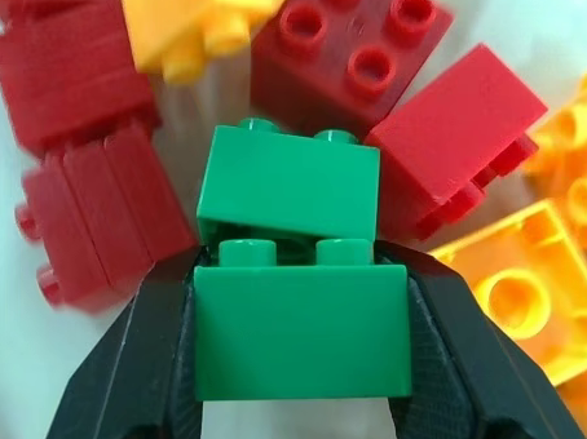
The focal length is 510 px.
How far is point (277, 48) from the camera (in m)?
0.097
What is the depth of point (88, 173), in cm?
9.9
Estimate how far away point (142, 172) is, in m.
0.100
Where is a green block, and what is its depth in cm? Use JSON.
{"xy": [318, 331], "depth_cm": 7.6}
